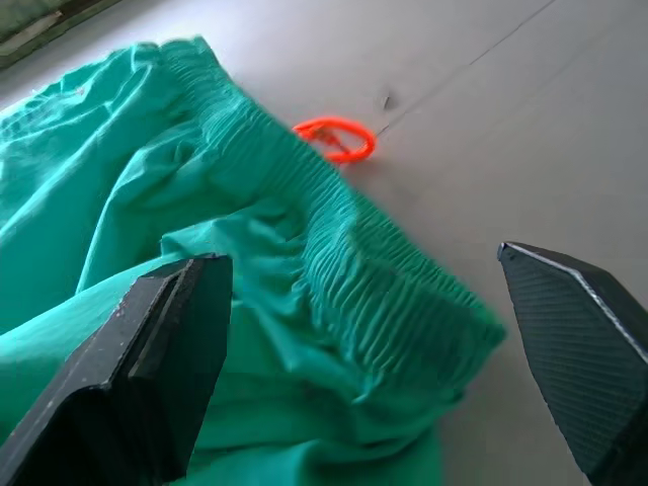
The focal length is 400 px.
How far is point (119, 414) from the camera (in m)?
0.058
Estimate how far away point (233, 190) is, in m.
0.133
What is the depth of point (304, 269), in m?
0.116
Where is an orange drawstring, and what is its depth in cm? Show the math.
Pixel: (336, 140)
Edge pixels: (317, 118), (366, 159)
Apparent size = sqrt((366 - 317)^2 + (159 - 118)^2) = 64 px
Actual size ≈ 3.0 cm
Distance = focal length * actual size / apparent size = 400 * 3.0 / 64 = 18.8 cm
